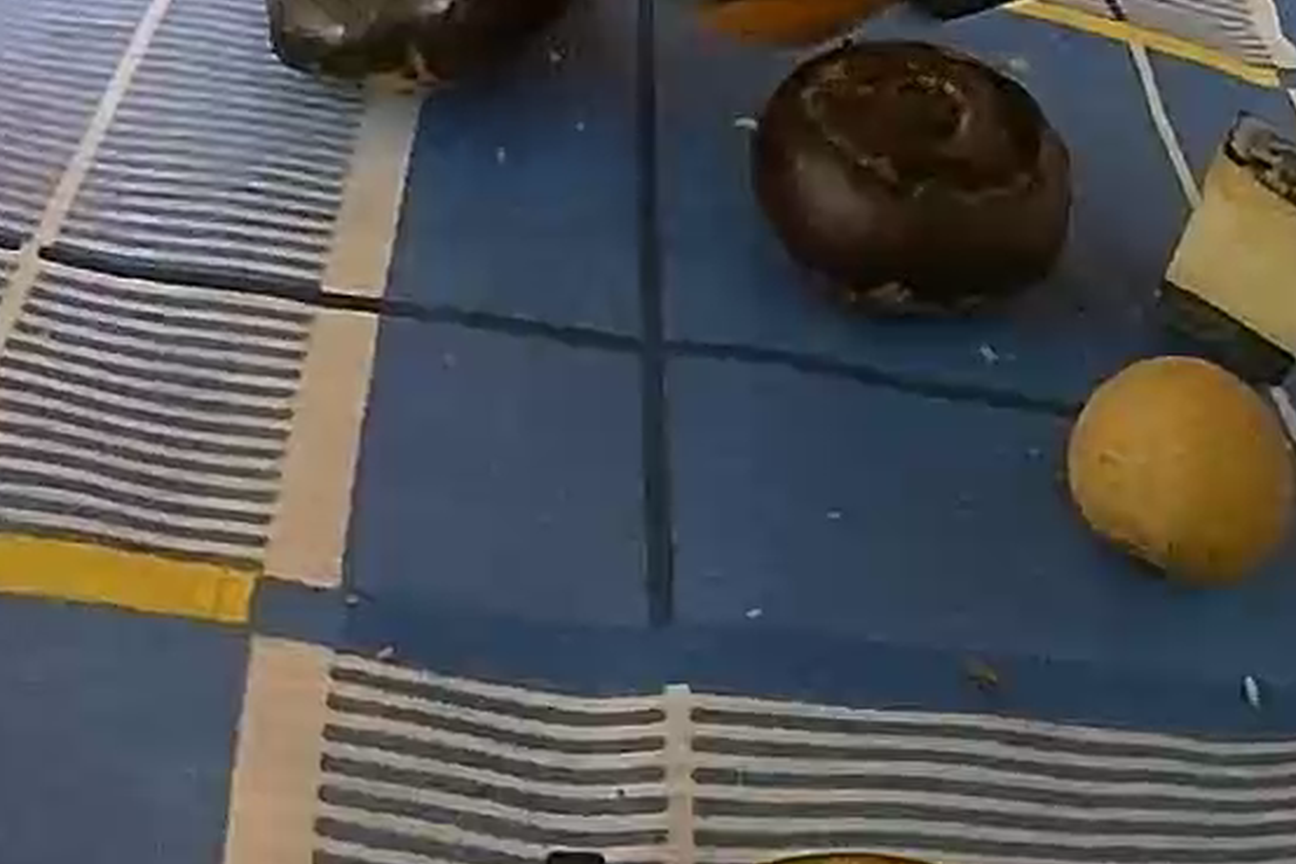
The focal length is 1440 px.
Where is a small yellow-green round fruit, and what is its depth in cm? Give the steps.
Position in the image: (1175, 464)
Opposite edges: (1082, 408), (1287, 523)
Span in pixels = √((1287 - 1082)² + (523 - 408)²) = 235 px
True span ≈ 2.8 cm
Depth = focal length · true span / span in pixels = 1440 · 2.8 / 235 = 17.2 cm
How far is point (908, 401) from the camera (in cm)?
17.9
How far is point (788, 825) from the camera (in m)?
0.14
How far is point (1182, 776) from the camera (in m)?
0.15
